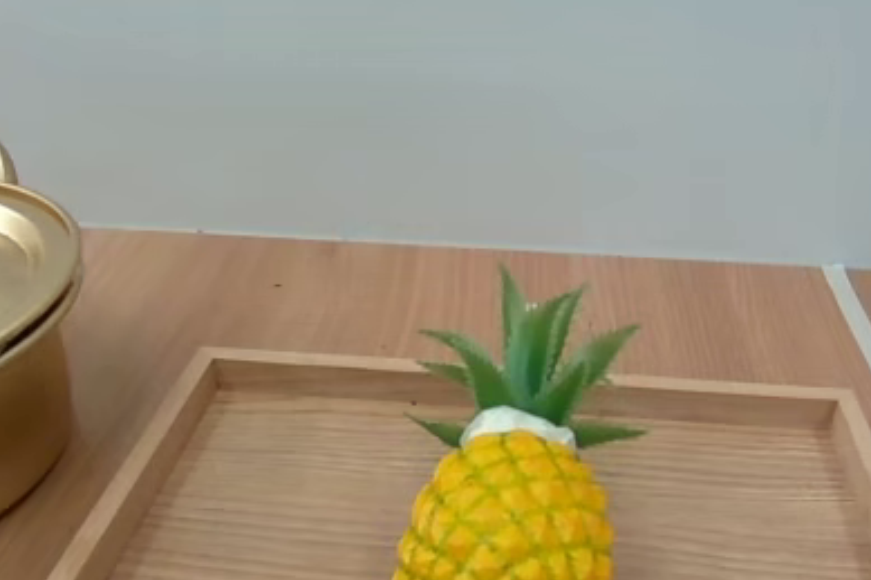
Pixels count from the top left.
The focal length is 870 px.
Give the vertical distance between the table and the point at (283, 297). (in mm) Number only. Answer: 0
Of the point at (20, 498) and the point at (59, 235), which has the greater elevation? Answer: point at (59, 235)
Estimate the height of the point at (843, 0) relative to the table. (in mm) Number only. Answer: 134
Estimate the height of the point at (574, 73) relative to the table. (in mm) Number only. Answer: 96
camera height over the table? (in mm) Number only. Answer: 217
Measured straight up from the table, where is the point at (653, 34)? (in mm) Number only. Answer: 116
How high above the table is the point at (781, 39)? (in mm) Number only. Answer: 116
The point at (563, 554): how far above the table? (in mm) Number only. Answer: 58
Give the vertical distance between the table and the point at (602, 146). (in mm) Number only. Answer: 60
